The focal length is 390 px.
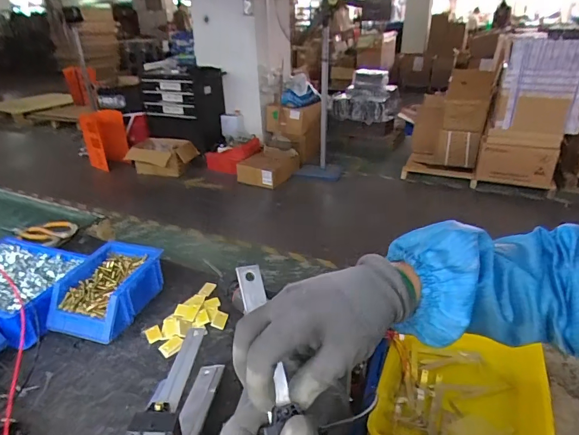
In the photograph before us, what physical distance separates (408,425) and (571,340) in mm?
1002

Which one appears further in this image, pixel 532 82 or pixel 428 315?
pixel 532 82

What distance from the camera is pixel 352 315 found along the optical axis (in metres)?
0.29

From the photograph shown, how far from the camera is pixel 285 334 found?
276 millimetres

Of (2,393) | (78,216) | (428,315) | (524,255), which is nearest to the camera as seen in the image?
(428,315)

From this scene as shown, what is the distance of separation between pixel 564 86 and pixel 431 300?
2.59 meters

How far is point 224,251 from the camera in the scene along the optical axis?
213.7 centimetres

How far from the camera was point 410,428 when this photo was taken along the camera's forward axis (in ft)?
3.92

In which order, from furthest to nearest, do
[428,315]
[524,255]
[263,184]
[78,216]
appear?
[263,184], [78,216], [524,255], [428,315]

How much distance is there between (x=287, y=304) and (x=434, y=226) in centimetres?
16.4

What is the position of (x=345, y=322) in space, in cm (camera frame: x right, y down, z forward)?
(4.1, 7.8, 28.9)

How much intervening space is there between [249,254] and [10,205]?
132.5 cm

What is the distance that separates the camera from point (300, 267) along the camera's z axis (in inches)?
81.12

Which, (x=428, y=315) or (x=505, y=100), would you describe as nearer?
(x=428, y=315)

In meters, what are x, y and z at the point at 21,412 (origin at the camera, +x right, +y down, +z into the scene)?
(-0.309, 0.224, 0.444)

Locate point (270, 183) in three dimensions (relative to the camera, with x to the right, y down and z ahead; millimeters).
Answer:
(-149, -260, 2973)

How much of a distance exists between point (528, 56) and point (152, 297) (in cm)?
259.6

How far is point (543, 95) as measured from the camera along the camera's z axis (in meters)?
2.29

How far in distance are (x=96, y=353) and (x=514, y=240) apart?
1.724ft

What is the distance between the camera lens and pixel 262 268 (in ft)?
6.49

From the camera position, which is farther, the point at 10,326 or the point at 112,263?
the point at 112,263

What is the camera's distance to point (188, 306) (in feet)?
1.94

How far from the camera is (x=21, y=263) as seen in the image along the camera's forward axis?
623mm
